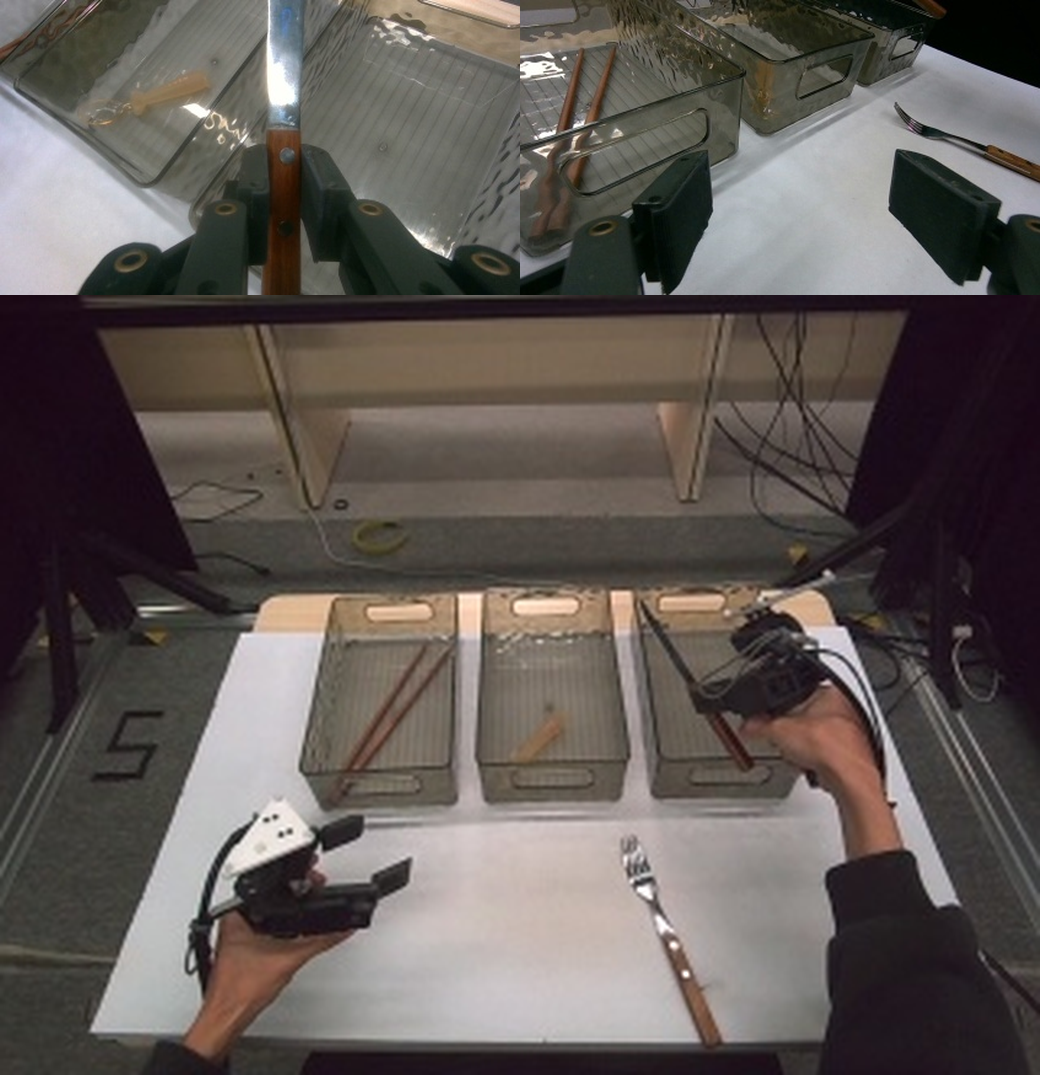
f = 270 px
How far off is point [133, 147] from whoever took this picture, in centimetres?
Around 25.7cm
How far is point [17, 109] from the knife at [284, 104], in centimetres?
Around 34.6cm
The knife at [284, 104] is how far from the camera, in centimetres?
Around 8.7cm
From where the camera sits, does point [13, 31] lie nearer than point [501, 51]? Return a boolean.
False
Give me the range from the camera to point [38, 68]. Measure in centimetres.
Around 21.2cm
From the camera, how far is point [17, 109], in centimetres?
Around 29.3cm
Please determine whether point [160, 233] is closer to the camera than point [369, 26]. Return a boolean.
True
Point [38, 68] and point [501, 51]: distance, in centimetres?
Around 39.2cm
